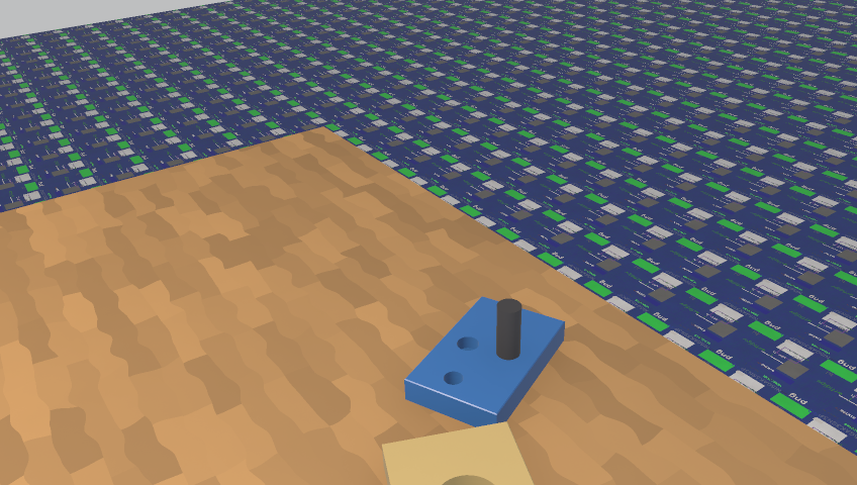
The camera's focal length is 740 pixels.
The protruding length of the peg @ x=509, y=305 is 31 millimeters.
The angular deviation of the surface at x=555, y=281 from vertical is 90°.
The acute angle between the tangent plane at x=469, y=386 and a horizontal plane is 0°.
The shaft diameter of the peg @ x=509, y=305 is 13 millimeters.
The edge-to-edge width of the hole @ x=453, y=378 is 10 millimeters.
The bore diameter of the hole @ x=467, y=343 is 12 millimeters.
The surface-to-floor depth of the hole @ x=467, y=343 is 8 millimeters.
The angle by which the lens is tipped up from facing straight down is 60°.
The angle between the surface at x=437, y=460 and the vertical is 90°.
